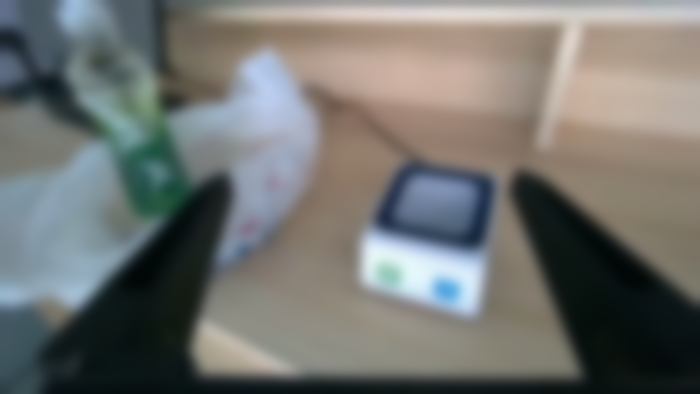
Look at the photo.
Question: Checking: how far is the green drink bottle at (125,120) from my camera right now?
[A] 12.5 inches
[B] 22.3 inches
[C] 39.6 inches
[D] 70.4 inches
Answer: A

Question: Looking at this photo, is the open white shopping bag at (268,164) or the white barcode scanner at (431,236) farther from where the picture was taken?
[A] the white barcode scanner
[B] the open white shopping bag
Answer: B

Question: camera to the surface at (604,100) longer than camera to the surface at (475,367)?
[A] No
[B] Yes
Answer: B

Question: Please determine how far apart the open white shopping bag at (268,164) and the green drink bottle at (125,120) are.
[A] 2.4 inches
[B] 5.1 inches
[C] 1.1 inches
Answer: B

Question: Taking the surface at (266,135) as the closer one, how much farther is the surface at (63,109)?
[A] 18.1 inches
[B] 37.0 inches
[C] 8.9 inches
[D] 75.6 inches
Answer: C

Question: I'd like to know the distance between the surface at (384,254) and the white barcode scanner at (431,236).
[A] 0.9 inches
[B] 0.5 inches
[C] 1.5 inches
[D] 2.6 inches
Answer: C

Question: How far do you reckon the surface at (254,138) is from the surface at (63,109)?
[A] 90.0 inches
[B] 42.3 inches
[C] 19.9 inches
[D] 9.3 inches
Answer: C

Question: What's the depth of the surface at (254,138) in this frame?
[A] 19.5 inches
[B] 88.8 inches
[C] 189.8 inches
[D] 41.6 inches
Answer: A

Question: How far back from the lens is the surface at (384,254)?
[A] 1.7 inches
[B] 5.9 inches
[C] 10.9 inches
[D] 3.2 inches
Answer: C

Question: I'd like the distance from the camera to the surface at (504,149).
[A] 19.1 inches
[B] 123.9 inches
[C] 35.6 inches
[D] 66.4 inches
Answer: A

